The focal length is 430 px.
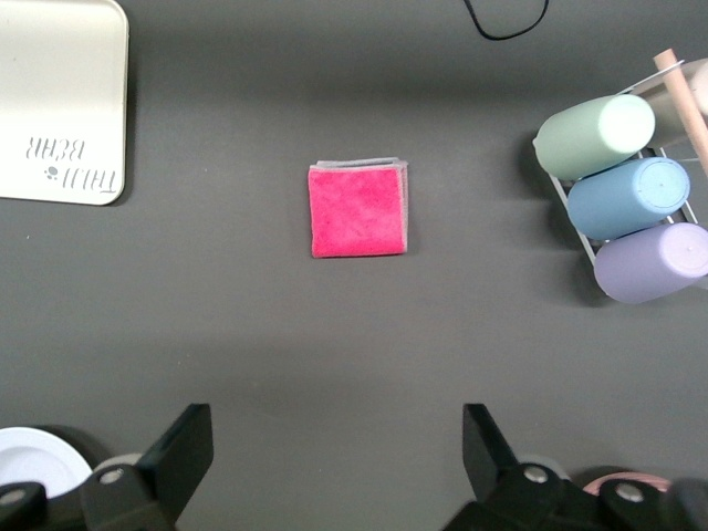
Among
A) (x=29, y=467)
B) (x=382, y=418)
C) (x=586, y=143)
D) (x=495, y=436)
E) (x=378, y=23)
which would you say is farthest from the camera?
(x=29, y=467)

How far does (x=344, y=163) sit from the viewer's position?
1.783ft

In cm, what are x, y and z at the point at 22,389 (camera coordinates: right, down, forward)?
(-48.8, 17.9, 61.8)

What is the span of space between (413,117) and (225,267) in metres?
0.313

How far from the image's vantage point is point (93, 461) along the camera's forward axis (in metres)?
0.620

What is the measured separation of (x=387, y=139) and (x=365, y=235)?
124 millimetres

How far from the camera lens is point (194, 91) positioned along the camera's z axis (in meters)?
0.556

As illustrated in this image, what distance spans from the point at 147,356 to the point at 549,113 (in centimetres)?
62.2

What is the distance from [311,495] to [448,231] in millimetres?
410

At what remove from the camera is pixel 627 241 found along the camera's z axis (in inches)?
17.12

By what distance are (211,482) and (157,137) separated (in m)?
0.486

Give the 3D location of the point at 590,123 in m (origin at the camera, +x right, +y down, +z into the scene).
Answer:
(0.212, -0.131, 0.386)

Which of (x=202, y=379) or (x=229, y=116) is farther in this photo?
(x=202, y=379)

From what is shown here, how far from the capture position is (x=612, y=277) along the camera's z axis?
45.6 cm

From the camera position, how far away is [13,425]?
62.5 centimetres

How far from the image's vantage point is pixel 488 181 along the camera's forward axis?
53.9 cm

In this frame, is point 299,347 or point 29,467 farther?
point 29,467

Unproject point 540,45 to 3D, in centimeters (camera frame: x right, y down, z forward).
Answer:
(22.3, -27.1, 51.9)

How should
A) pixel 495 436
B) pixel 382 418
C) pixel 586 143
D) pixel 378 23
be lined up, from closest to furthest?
pixel 495 436 → pixel 586 143 → pixel 378 23 → pixel 382 418

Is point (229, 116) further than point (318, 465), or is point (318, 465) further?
point (318, 465)

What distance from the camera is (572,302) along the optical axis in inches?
21.46

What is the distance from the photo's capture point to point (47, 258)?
0.595 metres

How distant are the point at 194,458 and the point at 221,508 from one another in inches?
22.51
